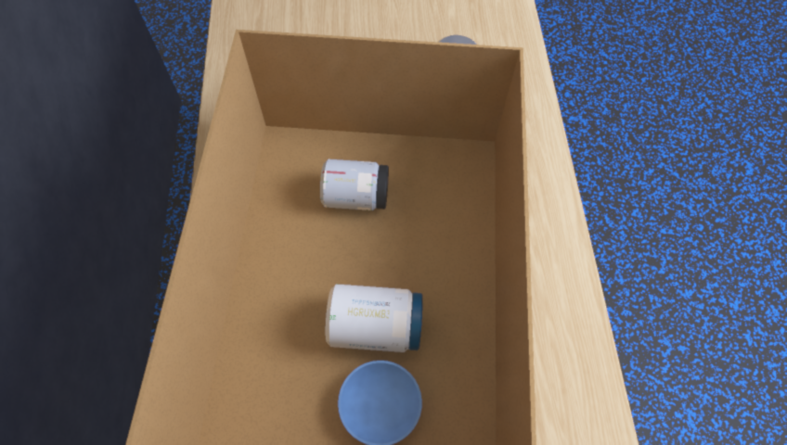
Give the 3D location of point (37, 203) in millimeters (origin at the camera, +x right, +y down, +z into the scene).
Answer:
(-666, -36, 1131)

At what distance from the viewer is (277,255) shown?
92.2 centimetres

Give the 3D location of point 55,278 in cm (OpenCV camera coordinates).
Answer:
(-66.1, 11.0, 118.1)

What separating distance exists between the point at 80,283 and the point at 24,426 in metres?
0.322

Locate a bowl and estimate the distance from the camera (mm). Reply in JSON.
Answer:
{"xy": [380, 402], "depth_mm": 818}

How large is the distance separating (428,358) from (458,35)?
58.5 cm

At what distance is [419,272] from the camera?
91.2 centimetres

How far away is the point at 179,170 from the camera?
192.0cm

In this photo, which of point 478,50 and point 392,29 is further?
point 392,29

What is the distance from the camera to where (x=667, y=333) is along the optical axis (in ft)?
5.543

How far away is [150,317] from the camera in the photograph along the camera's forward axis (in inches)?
65.90

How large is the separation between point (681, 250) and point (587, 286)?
1.068 meters

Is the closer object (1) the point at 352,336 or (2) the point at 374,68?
(1) the point at 352,336

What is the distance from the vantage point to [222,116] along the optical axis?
79.7cm

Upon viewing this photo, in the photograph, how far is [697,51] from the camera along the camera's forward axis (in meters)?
2.177

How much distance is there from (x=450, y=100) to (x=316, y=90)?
0.208 metres

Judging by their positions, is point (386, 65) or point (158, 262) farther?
point (158, 262)

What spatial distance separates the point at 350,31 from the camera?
1141 mm
